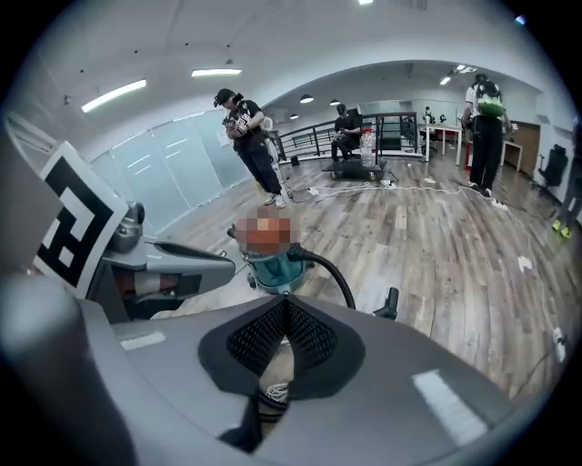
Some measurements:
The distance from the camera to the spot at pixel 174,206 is 2.970 m.
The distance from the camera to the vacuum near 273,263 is 0.644 m.
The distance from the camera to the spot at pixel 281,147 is 5.023 m.
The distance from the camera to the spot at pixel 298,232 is 1.227 m.
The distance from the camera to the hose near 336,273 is 0.577 m.
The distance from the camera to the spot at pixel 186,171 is 3.025 m.
